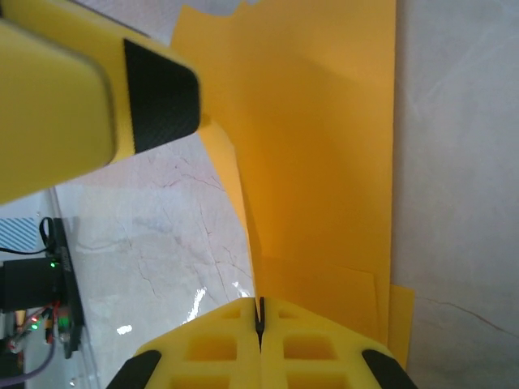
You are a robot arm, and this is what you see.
Estimate how far the orange-yellow paper sheet @ (x=296, y=72) sits to the left or right of the gripper tips.
Answer:
right: 1.2 centimeters
How far in the gripper's pointing direction does the orange-yellow paper sheet @ (x=296, y=72) lie beyond the fingertips?
Answer:
4.3 centimeters
